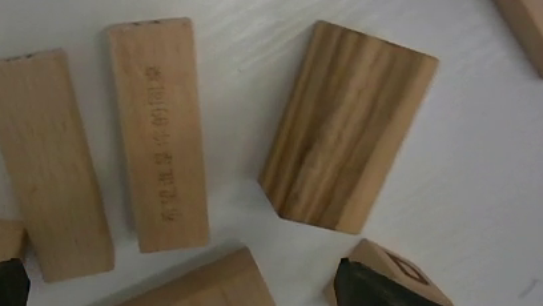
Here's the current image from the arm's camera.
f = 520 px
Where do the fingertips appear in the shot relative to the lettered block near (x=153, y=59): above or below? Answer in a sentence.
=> The fingertips appear below the lettered block near (x=153, y=59) in the shot.
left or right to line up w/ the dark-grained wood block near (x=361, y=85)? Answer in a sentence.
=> To bring the tool in line with the dark-grained wood block near (x=361, y=85), nudge it right.
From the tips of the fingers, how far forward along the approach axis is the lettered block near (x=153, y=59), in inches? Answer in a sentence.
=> Along the tool axis, the lettered block near (x=153, y=59) sits beyond the tool tip by 2 inches.
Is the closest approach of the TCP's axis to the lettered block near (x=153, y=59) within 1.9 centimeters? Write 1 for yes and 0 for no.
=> 0
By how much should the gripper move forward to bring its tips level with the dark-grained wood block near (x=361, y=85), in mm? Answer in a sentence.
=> Measured along the approach axis, the fingertips are short of the dark-grained wood block near (x=361, y=85) by 40 millimeters.
